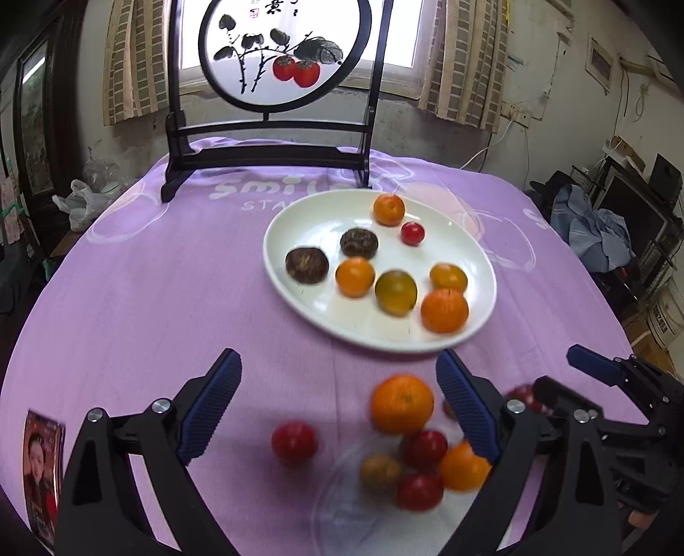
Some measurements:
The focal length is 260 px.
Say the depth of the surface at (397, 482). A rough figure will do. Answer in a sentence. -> I'd estimate 129 millimeters.
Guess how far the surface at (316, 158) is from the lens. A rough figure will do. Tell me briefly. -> About 417 millimeters.
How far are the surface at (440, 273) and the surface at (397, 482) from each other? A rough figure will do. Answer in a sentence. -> That's roughly 193 millimeters.
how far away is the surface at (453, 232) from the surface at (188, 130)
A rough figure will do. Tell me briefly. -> 463 millimeters
